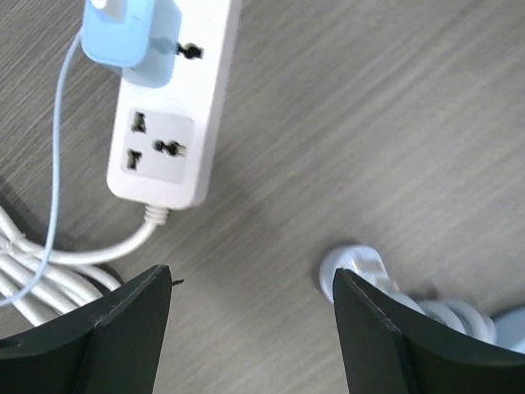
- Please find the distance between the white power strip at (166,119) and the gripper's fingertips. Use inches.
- Estimated at 4.0 inches.
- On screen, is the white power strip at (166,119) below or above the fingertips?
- The white power strip at (166,119) appears above the fingertips in the image.
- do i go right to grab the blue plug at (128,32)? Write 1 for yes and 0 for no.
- 0
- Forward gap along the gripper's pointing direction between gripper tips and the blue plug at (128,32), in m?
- I'd say 0.079 meters.
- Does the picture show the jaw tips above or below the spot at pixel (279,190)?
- In the picture, the jaw tips are below the spot at pixel (279,190).
